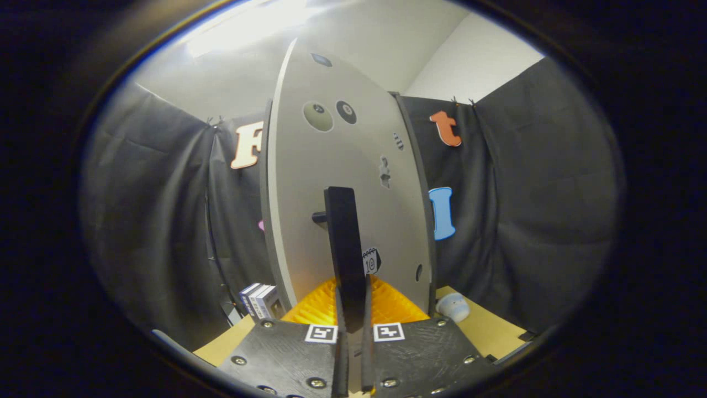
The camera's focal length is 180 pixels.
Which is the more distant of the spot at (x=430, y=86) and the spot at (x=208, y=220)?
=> spot at (x=430, y=86)
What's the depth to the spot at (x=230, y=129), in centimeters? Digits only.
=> 88.7
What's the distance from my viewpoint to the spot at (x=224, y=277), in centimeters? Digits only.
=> 79.4
